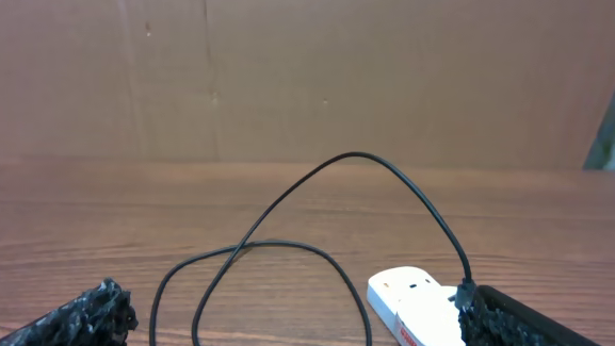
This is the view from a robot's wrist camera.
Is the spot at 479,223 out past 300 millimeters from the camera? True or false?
True.
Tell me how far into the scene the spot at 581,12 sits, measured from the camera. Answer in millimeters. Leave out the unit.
532
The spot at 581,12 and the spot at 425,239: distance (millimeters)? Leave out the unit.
439
